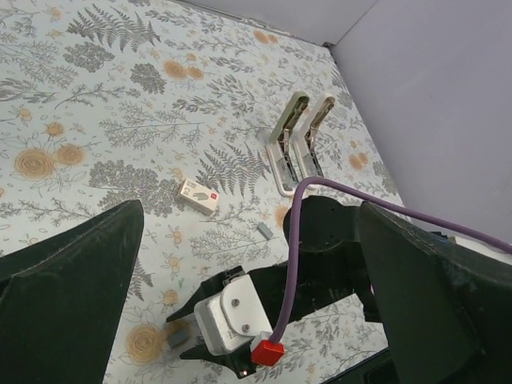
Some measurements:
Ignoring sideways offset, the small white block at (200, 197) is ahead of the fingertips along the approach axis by 213 millimetres.
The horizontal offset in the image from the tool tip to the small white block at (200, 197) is 75 millimetres to the left.
